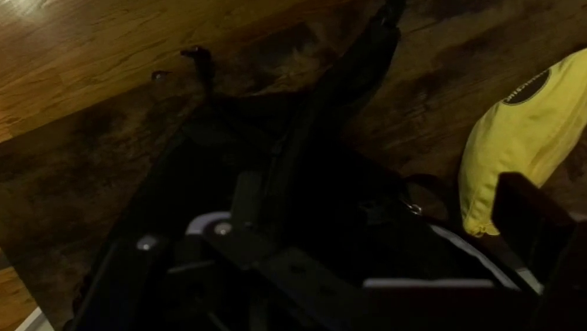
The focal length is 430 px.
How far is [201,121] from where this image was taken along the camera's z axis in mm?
448

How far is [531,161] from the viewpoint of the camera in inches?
15.97

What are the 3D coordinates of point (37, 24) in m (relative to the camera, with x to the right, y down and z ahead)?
(-0.759, -0.418, 1.278)

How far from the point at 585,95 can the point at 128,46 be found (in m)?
1.209

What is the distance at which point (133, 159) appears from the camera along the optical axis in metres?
0.507

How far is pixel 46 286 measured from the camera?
1.903ft

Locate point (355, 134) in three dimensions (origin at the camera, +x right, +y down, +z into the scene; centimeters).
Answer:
(6.8, -3.4, 46.7)

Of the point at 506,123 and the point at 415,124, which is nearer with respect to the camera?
the point at 506,123

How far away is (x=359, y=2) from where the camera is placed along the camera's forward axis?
42.4 centimetres

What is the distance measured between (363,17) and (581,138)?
0.260 meters

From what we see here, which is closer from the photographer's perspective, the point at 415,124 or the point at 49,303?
the point at 415,124

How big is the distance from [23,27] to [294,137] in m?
1.275

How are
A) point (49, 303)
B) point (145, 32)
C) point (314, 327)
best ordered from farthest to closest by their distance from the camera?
point (145, 32), point (49, 303), point (314, 327)

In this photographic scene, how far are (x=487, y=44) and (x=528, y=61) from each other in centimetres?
4.5

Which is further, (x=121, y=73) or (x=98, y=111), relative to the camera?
(x=121, y=73)

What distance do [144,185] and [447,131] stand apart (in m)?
0.336

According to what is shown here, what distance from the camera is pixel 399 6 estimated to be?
1.373 feet

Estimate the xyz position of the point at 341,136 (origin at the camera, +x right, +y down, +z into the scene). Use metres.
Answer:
(0.052, -0.032, 0.469)

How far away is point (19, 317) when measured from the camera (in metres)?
1.702

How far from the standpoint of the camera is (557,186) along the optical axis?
463 millimetres

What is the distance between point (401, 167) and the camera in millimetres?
475

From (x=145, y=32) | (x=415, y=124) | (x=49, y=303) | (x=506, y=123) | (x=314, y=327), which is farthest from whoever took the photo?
(x=145, y=32)

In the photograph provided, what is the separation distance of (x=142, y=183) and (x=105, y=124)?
82 millimetres
